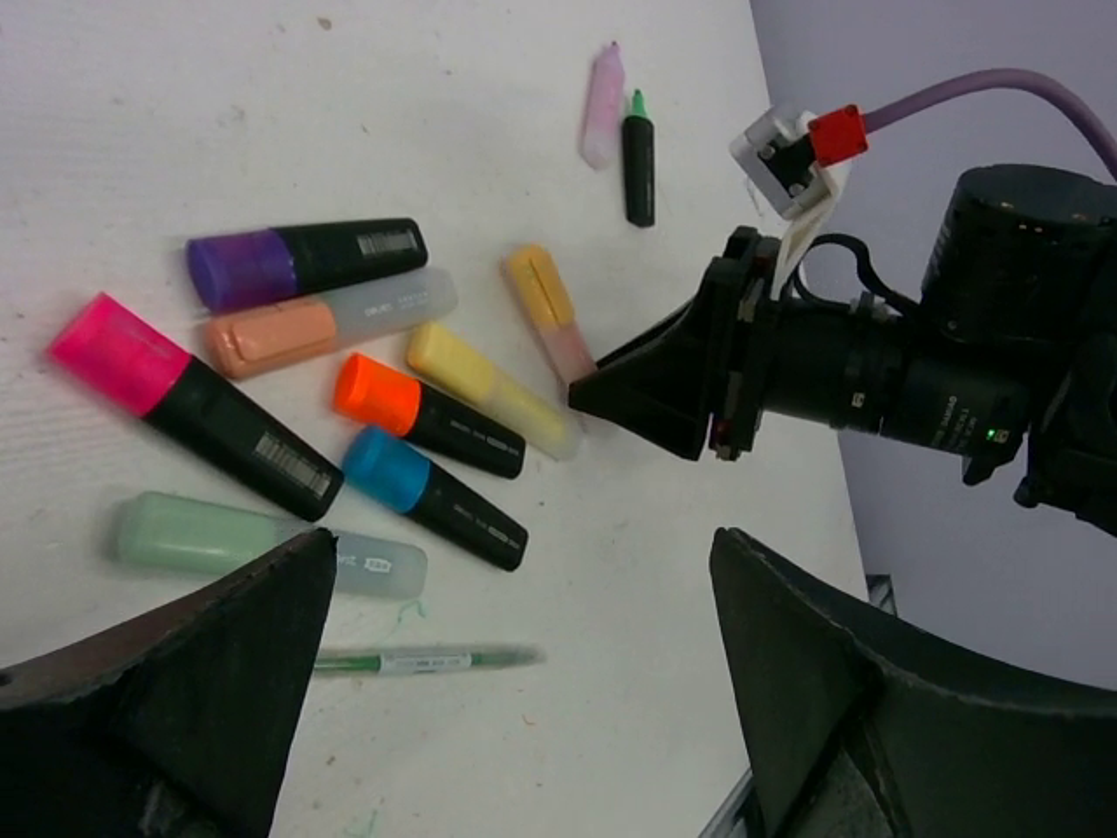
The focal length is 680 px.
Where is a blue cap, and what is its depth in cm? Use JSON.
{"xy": [381, 463], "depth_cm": 27.7}
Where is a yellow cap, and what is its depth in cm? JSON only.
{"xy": [529, 269], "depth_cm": 36.2}
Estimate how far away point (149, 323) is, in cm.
23.2
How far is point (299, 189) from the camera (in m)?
0.28
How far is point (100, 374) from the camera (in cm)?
20.8
